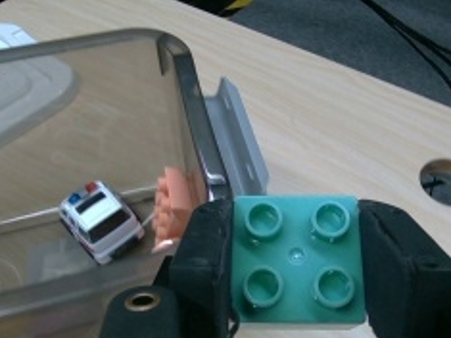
Measuring horizontal pixel position from the image's left edge, is the teal block at x=296, y=281 nearer to that edge than the small white police toy car at x=98, y=217?
no
Moving the center of a region of interest from the teal block at x=296, y=281 over to the small white police toy car at x=98, y=217, is the horizontal move to the left or right?
left
